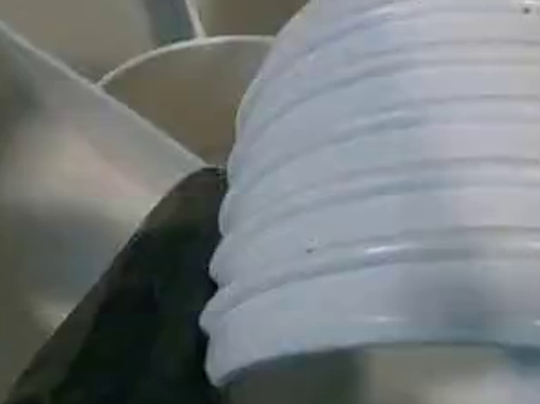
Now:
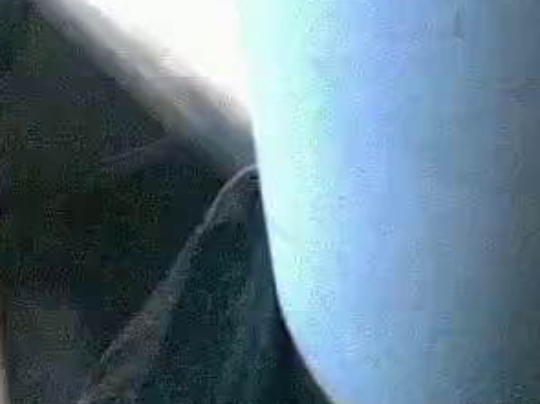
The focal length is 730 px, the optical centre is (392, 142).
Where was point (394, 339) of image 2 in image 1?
moved
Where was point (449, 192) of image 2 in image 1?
moved
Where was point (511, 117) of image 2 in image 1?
moved
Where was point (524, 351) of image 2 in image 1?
moved
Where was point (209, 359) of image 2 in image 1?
on the gripper
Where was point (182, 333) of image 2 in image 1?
on the gripper
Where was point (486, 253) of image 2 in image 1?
moved
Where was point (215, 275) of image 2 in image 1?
on the gripper
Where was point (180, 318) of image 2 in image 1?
on the gripper
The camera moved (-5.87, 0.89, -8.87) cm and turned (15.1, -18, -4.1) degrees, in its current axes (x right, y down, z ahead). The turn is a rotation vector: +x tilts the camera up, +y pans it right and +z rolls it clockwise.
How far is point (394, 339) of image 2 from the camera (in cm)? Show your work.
Match in image 1: it moved, so can't triangulate
Depth ≈ 6.2 cm
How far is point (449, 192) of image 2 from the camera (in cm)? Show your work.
Match in image 1: it moved, so can't triangulate
Depth ≈ 5.2 cm
